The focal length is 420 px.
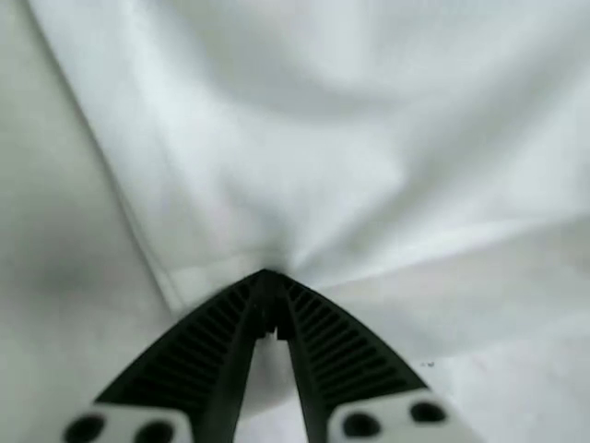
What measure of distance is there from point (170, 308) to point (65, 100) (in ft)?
0.209

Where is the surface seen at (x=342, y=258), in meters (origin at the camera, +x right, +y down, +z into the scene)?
(0.017, 0.013, 0.147)

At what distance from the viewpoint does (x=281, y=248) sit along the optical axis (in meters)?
0.143

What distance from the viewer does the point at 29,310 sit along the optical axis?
0.119 metres

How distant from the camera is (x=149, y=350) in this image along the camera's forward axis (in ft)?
0.351

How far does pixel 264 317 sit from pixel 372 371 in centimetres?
4.5

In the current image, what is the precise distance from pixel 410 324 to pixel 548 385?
0.046 meters

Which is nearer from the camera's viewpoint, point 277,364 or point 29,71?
point 29,71

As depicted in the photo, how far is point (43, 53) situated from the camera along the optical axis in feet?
0.318

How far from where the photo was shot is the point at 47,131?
101 mm

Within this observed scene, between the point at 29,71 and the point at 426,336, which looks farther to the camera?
the point at 426,336

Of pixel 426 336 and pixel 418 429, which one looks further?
pixel 426 336

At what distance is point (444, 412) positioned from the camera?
87 millimetres

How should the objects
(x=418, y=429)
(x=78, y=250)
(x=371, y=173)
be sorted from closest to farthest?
(x=418, y=429) < (x=78, y=250) < (x=371, y=173)

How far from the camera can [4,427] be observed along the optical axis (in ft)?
0.457

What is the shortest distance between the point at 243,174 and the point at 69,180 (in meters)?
0.049

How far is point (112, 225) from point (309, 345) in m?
0.061

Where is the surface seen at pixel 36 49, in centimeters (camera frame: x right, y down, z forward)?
(-6.0, -4.0, 9.6)

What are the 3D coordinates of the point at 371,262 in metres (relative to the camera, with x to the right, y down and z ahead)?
(0.028, 0.015, 0.150)

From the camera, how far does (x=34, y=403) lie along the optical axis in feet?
0.441

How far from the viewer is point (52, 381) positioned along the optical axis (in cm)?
13.0

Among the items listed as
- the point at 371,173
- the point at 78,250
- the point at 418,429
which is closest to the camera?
the point at 418,429

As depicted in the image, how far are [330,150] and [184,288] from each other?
0.213 feet
